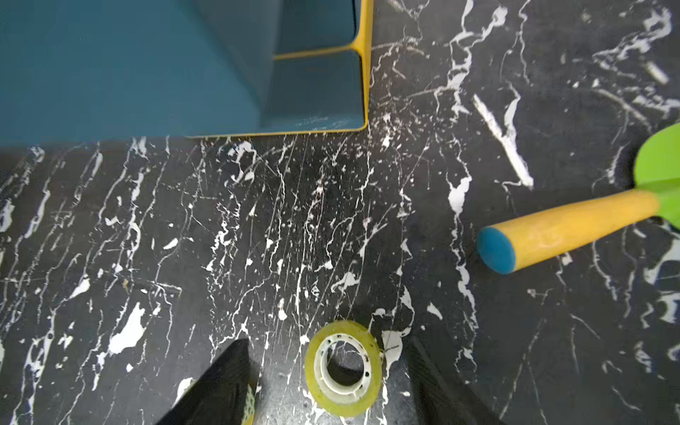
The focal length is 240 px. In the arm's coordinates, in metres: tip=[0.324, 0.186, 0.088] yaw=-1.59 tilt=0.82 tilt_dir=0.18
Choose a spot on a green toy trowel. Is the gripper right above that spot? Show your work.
Green toy trowel: at (518, 242)
Going straight down, the gripper lands at: (351, 333)
Offset right in the image ≈ 0.092 m
Offset up in the image ≈ 0.046 m
Image right, in the arm's axes = (cos(yaw), sin(yaw)) = (cos(-1.59), sin(-1.59)) = (-0.019, -1.000)
Image up, in the arm's axes = (-sin(yaw), cos(yaw)) = (1.000, -0.019)
Move = offset right × image right + offset up × image up = 0.092 × (-0.019, -1.000) + 0.046 × (1.000, -0.019) = (0.044, -0.093) m
Target = tip + move = (0.324, 0.186) + (0.044, -0.093) = (0.368, 0.093) m
Length of the move = √(0.044² + (-0.093)²) = 0.103 m
Lined up (within 0.02 m)? 0.103 ≥ 0.02, so no
